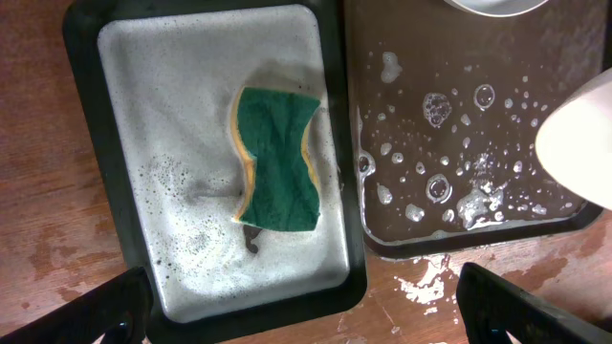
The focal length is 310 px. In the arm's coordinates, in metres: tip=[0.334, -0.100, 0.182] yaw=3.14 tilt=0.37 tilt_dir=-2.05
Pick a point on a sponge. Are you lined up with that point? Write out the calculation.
Sponge: pixel (277, 157)
Where the gripper would land: (270, 185)
Gap right in the picture ≈ 0.006 m
Gap up in the picture ≈ 0.024 m
Picture right, in the arm's axes = (cos(yaw), sin(yaw)) = (cos(3.14), sin(3.14)) = (-1.000, 0.002)
Picture up, in the arm's axes = (-sin(yaw), cos(yaw)) = (-0.002, -1.000)
Move = gap right · picture right + gap up · picture up = 0.006 · (-1.000, 0.002) + 0.024 · (-0.002, -1.000) = (-0.006, -0.024) m
New position = tip + move = (0.334, -0.100) + (-0.006, -0.024) = (0.328, -0.124) m
Length of the move = √((-0.006)² + (-0.024)²) = 0.025 m
Lined up (within 0.02 m)? 0.025 ≥ 0.02, so no
